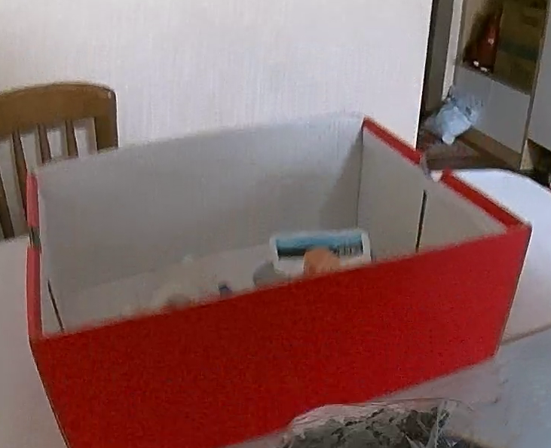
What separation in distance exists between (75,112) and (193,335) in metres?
0.894

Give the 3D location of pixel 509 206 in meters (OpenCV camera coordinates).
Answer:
(0.257, -0.027, 0.591)

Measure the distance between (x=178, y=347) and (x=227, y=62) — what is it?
1.005m

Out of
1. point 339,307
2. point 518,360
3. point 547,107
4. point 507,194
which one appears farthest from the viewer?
point 547,107

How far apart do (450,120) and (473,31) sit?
0.538 metres

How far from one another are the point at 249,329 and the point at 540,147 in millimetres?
2654

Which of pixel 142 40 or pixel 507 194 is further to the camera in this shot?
pixel 142 40

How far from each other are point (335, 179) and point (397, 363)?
0.704ft

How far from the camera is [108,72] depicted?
1092 millimetres

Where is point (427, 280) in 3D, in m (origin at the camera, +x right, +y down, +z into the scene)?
(0.082, 0.029, 0.298)

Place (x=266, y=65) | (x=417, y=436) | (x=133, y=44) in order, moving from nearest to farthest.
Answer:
1. (x=417, y=436)
2. (x=133, y=44)
3. (x=266, y=65)

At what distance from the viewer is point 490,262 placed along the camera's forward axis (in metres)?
0.312

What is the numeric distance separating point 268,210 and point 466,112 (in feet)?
8.986

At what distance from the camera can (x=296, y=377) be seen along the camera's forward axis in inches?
11.66

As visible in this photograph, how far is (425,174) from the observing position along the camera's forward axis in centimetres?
40.5

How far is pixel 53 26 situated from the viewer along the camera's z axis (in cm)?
100.6

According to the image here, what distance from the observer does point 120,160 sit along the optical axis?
1.385 ft

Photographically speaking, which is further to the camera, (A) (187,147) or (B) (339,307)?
(A) (187,147)

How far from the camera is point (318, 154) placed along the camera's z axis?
48.6 centimetres

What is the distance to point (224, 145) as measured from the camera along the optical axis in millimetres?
452

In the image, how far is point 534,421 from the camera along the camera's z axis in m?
0.315

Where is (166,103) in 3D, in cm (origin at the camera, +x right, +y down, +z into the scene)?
(-23.1, -26.0, 117.1)

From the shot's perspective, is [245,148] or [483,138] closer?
[245,148]
